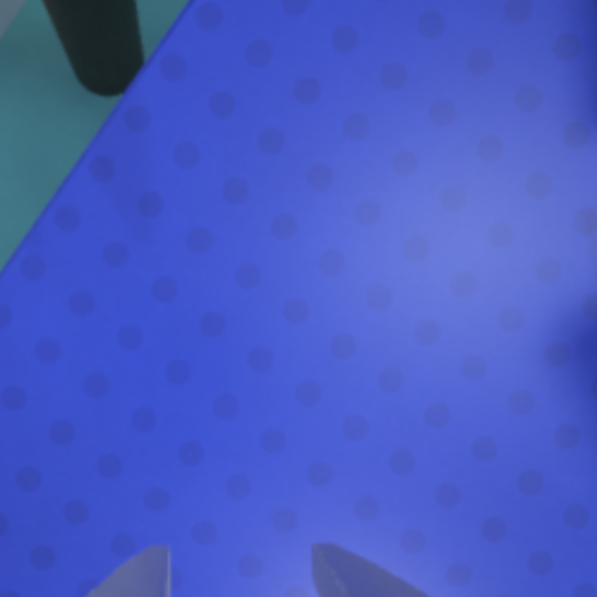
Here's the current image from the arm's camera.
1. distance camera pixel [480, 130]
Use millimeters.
~226 millimeters
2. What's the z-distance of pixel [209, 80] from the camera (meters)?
~0.211 meters
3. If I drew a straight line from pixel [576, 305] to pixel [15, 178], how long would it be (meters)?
~0.733 meters
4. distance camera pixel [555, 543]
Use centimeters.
~22.9 centimeters
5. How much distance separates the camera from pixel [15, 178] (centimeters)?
~79.3 centimeters
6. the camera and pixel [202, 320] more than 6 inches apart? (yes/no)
Yes
